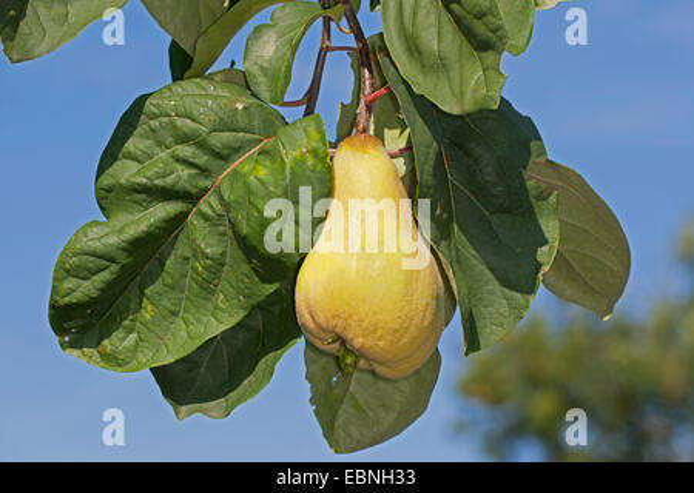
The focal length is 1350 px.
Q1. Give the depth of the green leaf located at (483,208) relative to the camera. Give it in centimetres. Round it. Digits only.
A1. 58

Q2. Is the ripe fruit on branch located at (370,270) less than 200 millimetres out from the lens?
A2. No

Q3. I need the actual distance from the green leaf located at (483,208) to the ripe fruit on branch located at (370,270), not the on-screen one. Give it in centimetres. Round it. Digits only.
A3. 7

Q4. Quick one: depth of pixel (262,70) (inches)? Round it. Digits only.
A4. 23

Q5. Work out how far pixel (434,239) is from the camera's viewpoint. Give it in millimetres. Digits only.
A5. 560

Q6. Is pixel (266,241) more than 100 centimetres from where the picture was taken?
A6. No

